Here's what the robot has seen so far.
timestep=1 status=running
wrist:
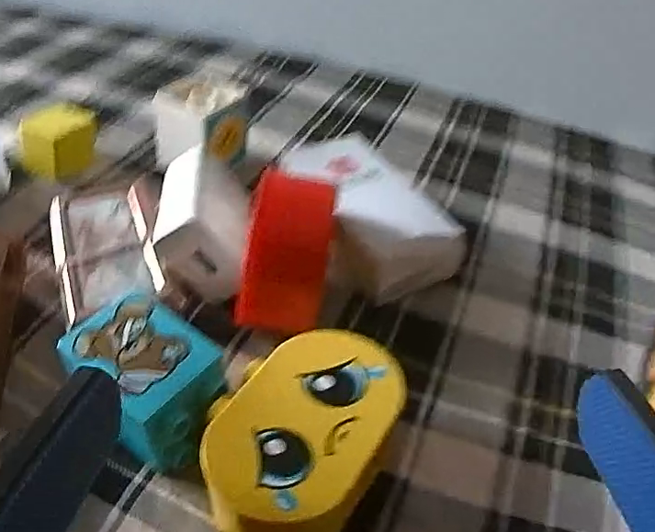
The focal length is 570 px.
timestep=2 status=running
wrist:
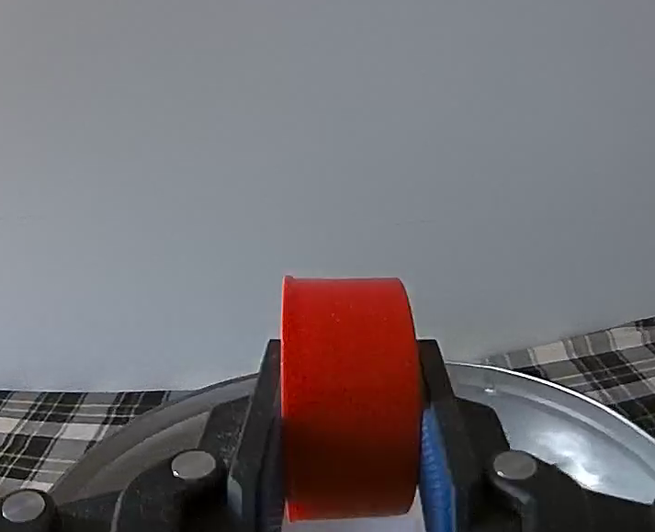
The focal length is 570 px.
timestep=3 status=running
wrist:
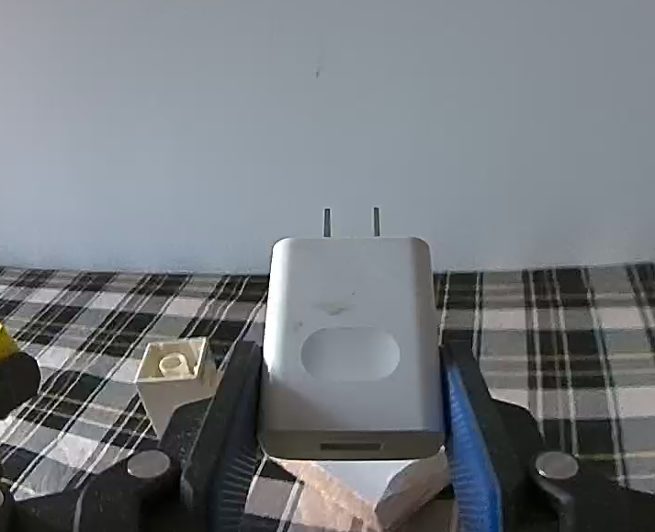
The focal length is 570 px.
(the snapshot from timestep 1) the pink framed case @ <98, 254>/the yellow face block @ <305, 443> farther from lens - the pink framed case
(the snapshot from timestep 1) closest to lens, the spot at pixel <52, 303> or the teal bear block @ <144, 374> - the teal bear block @ <144, 374>
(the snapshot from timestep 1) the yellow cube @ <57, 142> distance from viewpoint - 26.0 centimeters
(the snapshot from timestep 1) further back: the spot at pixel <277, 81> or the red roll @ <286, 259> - the spot at pixel <277, 81>
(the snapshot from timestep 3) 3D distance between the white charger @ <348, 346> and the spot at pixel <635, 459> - 17.4 centimeters
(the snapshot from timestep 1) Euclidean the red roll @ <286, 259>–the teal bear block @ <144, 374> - 5.9 centimeters
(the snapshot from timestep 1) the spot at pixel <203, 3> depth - 40.3 centimeters
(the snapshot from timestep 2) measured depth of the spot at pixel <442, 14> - 34.1 centimeters
